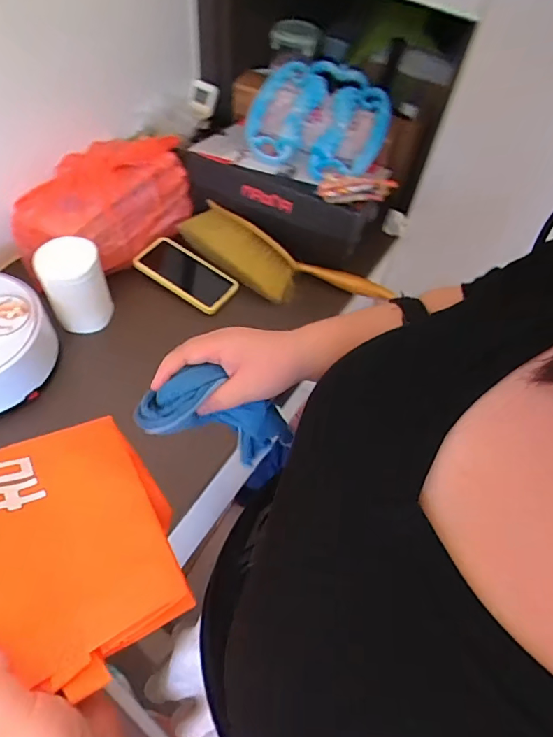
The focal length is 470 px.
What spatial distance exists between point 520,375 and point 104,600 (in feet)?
0.958

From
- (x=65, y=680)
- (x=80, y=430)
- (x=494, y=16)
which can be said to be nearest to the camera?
(x=65, y=680)

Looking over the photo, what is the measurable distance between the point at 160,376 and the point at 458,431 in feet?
0.835

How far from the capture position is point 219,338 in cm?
41.2

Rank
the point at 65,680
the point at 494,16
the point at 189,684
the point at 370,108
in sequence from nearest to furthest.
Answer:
the point at 65,680 → the point at 494,16 → the point at 189,684 → the point at 370,108

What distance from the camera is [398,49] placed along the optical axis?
902 millimetres

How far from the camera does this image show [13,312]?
630 millimetres

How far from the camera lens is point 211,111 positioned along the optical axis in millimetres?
1033

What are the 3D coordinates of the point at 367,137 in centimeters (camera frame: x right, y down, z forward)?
(16.2, -41.3, 84.3)

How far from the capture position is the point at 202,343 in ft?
1.334

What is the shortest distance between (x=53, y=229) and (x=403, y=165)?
0.621 m

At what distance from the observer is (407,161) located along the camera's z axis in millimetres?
880

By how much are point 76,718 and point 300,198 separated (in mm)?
699

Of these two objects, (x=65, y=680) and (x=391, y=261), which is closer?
(x=65, y=680)

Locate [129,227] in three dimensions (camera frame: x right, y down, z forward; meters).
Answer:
(-0.242, -0.232, 0.778)

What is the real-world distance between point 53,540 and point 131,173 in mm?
645

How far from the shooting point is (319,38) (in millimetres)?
989

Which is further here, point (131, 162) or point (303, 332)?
point (131, 162)

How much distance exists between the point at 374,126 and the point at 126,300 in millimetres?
536

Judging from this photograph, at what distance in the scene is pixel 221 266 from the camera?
823 mm

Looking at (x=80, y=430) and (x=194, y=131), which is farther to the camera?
(x=194, y=131)

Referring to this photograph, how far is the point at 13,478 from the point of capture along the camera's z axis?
0.362m

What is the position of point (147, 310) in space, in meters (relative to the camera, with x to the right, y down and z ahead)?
(-0.216, -0.098, 0.788)
